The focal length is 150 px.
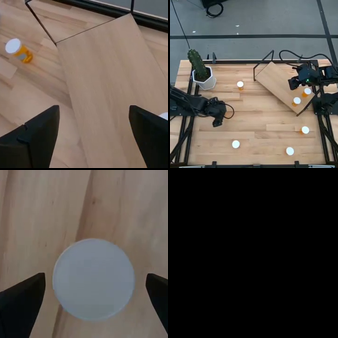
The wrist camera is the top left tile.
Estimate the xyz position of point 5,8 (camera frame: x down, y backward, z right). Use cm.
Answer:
(-28.1, -55.5, -29.3)

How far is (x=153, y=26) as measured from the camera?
0.38 metres

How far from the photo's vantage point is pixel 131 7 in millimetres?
346

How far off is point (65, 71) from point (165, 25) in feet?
0.86

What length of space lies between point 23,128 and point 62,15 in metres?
0.47

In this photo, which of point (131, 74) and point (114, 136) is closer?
point (114, 136)

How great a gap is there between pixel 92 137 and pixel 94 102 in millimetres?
68

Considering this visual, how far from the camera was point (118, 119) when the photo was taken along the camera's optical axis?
29.2 cm

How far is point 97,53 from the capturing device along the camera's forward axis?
349 millimetres

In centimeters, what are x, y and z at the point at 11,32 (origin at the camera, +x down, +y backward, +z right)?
(-17.3, -50.6, -24.6)

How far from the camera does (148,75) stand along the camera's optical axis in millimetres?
306

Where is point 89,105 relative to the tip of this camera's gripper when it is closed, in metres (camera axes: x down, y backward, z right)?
(0.025, -0.206, 0.002)

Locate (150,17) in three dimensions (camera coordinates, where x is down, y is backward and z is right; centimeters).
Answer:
(-16.6, -37.7, 16.5)

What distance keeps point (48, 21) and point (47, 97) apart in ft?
0.82

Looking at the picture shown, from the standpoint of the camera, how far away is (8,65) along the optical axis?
463 mm

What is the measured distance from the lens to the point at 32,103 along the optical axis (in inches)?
15.74

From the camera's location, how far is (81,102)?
321mm

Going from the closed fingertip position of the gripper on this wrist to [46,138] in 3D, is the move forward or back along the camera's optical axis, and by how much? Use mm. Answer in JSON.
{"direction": "back", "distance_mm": 33}

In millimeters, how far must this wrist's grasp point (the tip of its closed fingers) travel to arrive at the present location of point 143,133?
35

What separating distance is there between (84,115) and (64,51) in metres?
0.17

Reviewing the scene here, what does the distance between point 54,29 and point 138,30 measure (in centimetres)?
24.9

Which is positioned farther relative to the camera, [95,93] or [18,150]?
[95,93]

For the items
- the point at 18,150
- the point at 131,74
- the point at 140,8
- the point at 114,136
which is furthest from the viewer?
the point at 140,8

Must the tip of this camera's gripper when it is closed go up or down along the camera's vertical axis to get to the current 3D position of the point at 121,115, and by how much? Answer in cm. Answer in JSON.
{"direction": "down", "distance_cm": 4.2}

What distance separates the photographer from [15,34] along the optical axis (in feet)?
1.64

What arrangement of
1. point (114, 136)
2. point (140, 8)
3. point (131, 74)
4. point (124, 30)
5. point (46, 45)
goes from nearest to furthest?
1. point (114, 136)
2. point (131, 74)
3. point (124, 30)
4. point (140, 8)
5. point (46, 45)
